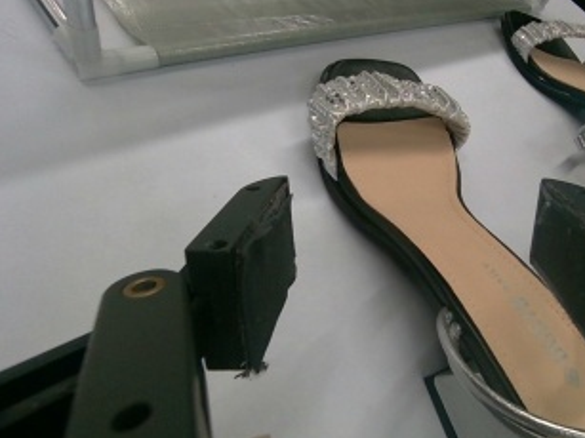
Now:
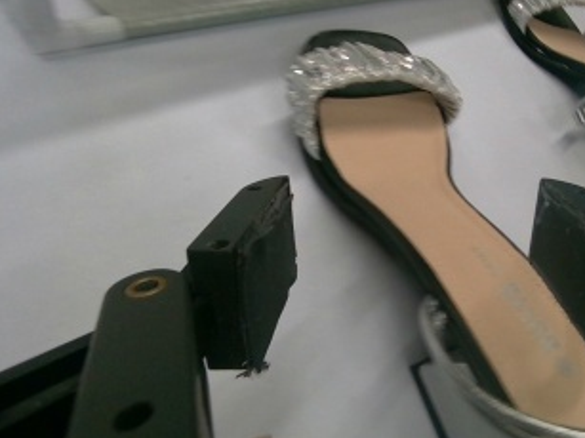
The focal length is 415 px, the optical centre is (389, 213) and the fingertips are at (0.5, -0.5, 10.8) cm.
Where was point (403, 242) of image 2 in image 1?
[417, 257]
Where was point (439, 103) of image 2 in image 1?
[448, 128]
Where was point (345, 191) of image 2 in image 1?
[362, 210]
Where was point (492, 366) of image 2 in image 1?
[504, 376]
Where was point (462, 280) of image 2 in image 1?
[474, 295]
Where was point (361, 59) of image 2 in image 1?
[377, 87]
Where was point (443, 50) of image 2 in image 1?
[451, 78]
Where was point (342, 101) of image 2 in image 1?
[358, 126]
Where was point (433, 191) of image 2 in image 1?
[445, 210]
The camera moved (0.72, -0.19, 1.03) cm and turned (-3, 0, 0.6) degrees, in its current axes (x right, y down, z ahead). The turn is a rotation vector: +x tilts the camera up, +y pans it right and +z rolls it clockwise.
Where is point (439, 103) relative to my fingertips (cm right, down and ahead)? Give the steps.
In image 1: (448, 128)
Lens distortion: small
Corrected for the turn = (448, 128) rotated by (3, 0, -0.6) degrees = (448, 104)
Disparity in x = 448 − 439 = 9 px, too small to triangulate
Depth ≈ 24.0 cm
Right of the camera = (x − centre x) × depth / focal length = (439 − 389) × 24.0 / 415 = 2.9 cm
Down from the camera = (y − centre y) × depth / focal length = (103 − 213) × 24.0 / 415 = -6.4 cm
From the fingertips = (right, down, depth) − fingertips = (2.9, -6.4, 24.0) − (0.5, -0.5, 10.8) = (2.4, -5.9, 13.2) cm
Is that point where the fingertips would close? no
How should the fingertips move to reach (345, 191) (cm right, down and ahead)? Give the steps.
In image 1: (362, 210)
Lens distortion: small
Corrected for the turn = (362, 210) rotated by (3, 0, -0.6) degrees = (362, 189)
Disparity in x = 362 − 345 = 17 px
Pixels from centre = 362 − 389 = -27 px
Depth = (focal length × move right − pixels from centre × move ahead) / disparity = (415 × 0.72 − (-27) × 1.03) / 17 = (298.8 − (-27.81)) / 17 = 326.61 / 17 = 19.2 cm
Right of the camera = (x − centre x) × depth / focal length = (345 − 389) × 19.2 / 415 = -2.0 cm
Down from the camera = (y − centre y) × depth / focal length = (191 − 213) × 19.2 / 415 = -1.0 cm
From the fingertips = (right, down, depth) − fingertips = (-2.0, -1.0, 19.2) − (0.5, -0.5, 10.8) = (-2.5, -0.5, 8.4) cm
Is that point where the fingertips would close? no
